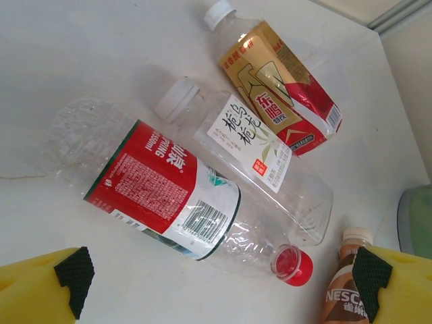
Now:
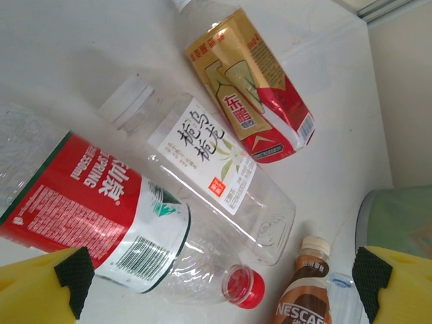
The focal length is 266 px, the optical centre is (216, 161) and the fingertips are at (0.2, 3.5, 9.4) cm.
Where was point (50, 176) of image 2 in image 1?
[130, 146]
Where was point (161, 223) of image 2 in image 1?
[217, 191]
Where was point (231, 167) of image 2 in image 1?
[270, 151]
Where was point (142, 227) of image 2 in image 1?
[202, 192]
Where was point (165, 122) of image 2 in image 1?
[211, 112]
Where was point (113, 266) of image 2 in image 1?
[179, 228]
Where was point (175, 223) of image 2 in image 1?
[228, 193]
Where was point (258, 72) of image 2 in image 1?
[285, 70]
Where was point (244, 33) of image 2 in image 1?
[269, 39]
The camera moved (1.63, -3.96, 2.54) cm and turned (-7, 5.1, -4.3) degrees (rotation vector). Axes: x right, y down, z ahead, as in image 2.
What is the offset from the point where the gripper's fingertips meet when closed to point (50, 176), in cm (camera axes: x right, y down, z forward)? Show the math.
Match in image 1: (130, 146)
Lens distortion: small
Corrected for the turn = (130, 146) rotated by (7, -5.1, 4.3) degrees = (104, 104)
Shift in y = 104 - 176 = -72 px
Pixels from centre = 104 - 161 = -57 px
Depth = (focal length * move down - pixels from centre * move ahead) / shift = (266 * (-3.96) - (-57) * 2.54) / (-72) = (-1053.36 - (-144.78)) / (-72) = -908.58 / (-72) = 12.6 cm
Right of the camera = (x - centre x) * depth / focal length = (50 - 216) * 12.6 / 266 = -7.9 cm
Down from the camera = (y - centre y) * depth / focal length = (176 - 161) * 12.6 / 266 = 0.7 cm
From the fingertips = (right, down, depth) - fingertips = (-7.9, 0.7, 12.6) - (0.2, 3.5, 9.4) = (-8.1, -2.8, 3.2) cm
Would the fingertips close on that exact spot? no
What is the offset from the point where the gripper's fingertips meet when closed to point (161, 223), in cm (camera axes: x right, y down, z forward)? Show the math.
Match in image 1: (217, 191)
Lens distortion: small
Corrected for the turn = (217, 191) rotated by (7, -5.1, 4.3) degrees = (192, 158)
Shift in y = 158 - 223 = -65 px
Pixels from centre = 158 - 161 = -3 px
Depth = (focal length * move down - pixels from centre * move ahead) / shift = (266 * (-3.96) - (-3) * 2.54) / (-65) = (-1053.36 - (-7.62)) / (-65) = -1045.74 / (-65) = 16.1 cm
Right of the camera = (x - centre x) * depth / focal length = (161 - 216) * 16.1 / 266 = -3.3 cm
Down from the camera = (y - centre y) * depth / focal length = (223 - 161) * 16.1 / 266 = 3.8 cm
From the fingertips = (right, down, depth) - fingertips = (-3.3, 3.8, 16.1) - (0.2, 3.5, 9.4) = (-3.5, 0.3, 6.7) cm
Would the fingertips close on that exact spot? no
